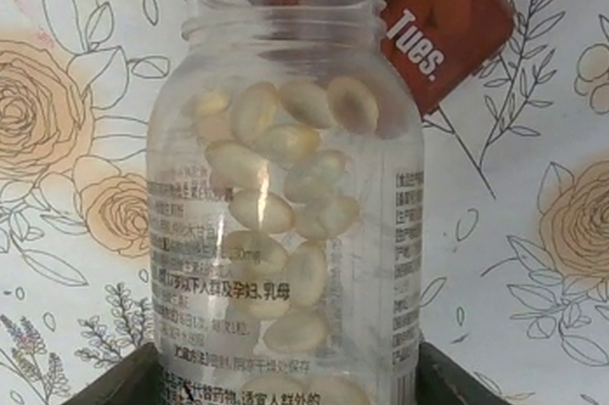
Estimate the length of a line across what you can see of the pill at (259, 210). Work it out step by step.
True size ≈ 1.0 cm
Edges: (230, 204), (293, 218)
Apparent size = √((293 − 230)² + (218 − 204)²) = 65 px
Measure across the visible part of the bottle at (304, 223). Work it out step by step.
True size ≈ 4.7 cm
Edges: (150, 223), (421, 223)
Apparent size = 421 − 150 = 271 px
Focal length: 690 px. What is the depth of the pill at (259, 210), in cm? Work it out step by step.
Depth = focal length × true size ÷ apparent size = 690 × 1.0 ÷ 65 = 10.6 cm
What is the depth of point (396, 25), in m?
0.148
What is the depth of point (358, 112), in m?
0.109
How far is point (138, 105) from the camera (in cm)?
18.3
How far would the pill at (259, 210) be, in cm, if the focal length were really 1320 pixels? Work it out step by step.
Depth = focal length × true size ÷ apparent size = 1320 × 1.0 ÷ 65 = 20.3 cm
